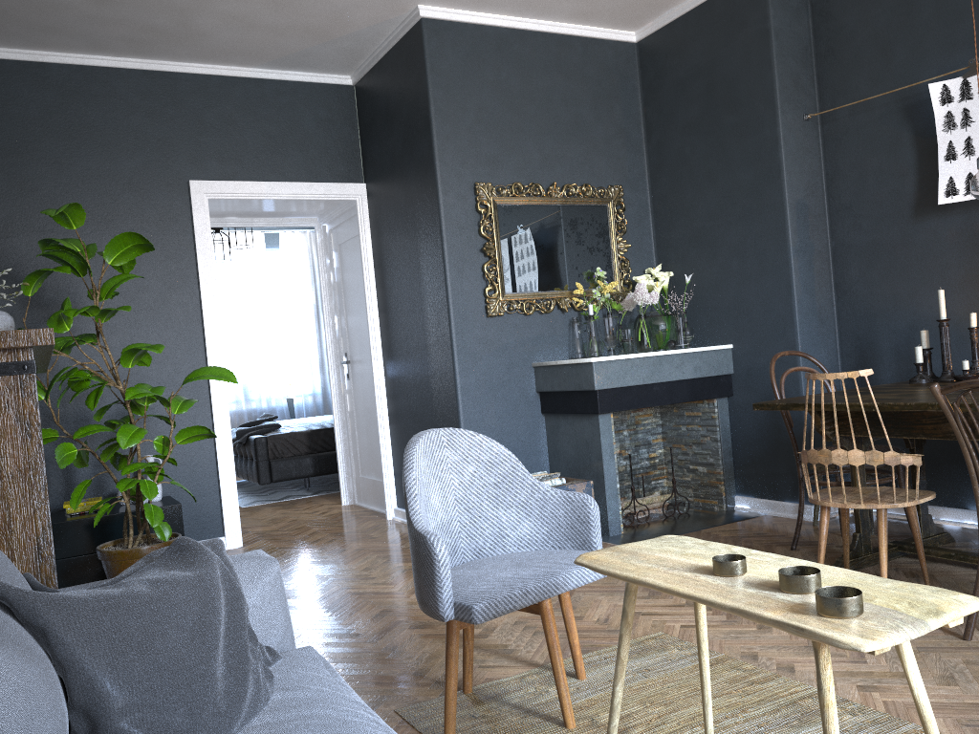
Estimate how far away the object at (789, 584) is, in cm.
150.5
